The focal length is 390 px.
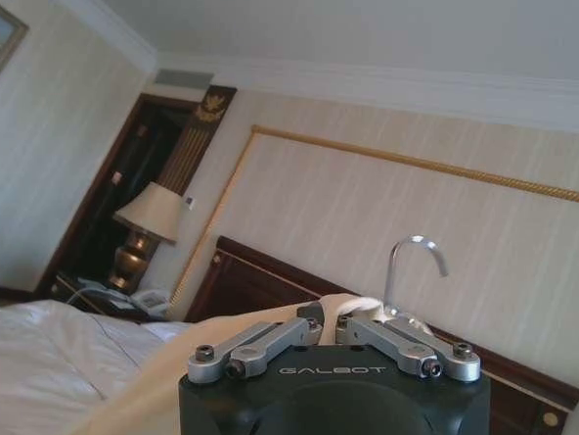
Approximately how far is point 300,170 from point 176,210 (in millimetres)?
871

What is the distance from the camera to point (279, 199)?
96.00 inches

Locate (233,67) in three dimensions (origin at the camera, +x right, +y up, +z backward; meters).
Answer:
(-0.445, 1.195, -3.094)

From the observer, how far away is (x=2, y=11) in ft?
9.039

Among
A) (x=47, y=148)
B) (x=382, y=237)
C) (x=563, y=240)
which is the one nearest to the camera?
(x=563, y=240)

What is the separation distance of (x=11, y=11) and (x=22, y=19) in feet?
0.232

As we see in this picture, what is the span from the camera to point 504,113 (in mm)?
1940

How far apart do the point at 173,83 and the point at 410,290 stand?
274.9 cm

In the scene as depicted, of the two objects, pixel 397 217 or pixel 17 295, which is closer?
pixel 397 217

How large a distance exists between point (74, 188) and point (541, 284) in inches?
139.75

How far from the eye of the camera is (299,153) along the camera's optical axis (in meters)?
2.493

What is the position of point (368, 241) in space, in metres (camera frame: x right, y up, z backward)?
(0.423, -0.129, -2.055)

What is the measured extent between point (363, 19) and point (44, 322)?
2.046m

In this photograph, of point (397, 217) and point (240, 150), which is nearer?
point (397, 217)

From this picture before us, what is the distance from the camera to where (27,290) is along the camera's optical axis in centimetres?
335.8

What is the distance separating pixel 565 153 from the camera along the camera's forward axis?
1756 millimetres

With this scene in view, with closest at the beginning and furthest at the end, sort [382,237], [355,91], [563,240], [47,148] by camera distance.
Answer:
1. [563,240]
2. [382,237]
3. [355,91]
4. [47,148]

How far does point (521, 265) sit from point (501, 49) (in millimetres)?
1027

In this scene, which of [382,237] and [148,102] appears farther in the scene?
[148,102]

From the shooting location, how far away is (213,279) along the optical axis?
93.85 inches

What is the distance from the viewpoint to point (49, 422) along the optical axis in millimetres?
888

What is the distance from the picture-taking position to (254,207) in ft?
8.243

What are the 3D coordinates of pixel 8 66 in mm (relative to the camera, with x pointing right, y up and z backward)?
(-2044, 1100, -2860)
